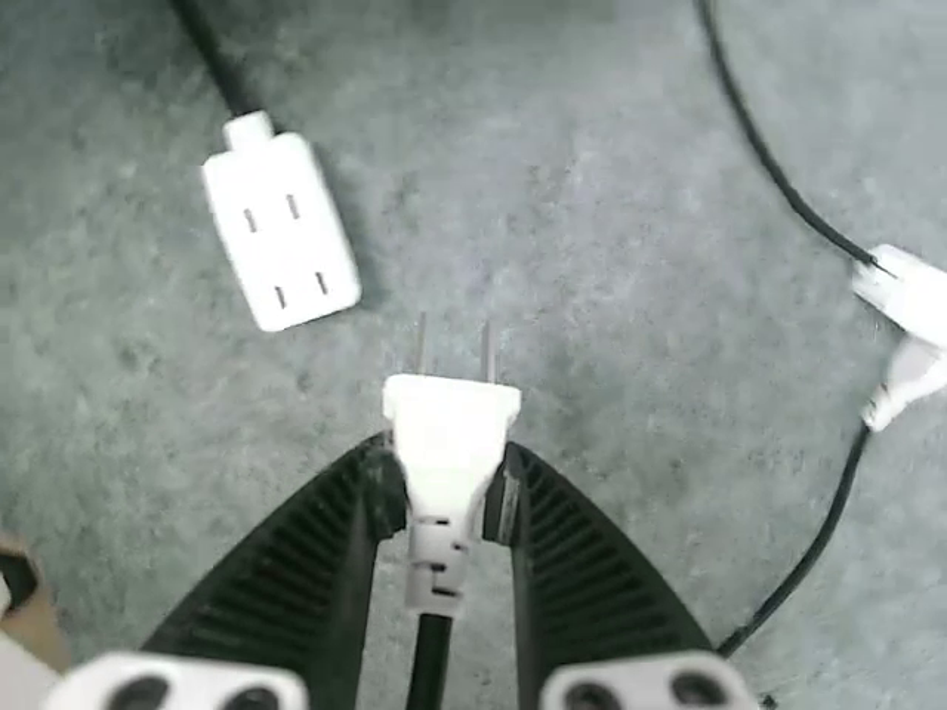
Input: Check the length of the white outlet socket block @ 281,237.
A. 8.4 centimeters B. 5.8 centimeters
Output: B.
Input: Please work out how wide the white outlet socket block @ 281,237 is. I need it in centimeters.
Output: 3.2 centimeters.
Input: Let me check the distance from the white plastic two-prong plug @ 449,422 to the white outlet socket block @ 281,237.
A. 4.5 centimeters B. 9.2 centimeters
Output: B.
